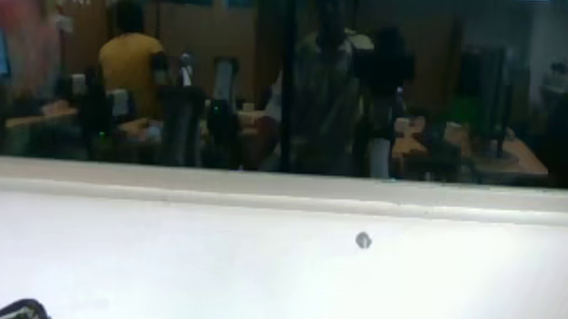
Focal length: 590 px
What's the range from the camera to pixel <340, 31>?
69.7 cm
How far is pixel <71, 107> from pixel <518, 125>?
56.0 cm
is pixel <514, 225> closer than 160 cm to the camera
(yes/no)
yes
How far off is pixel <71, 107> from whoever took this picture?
78.0 cm
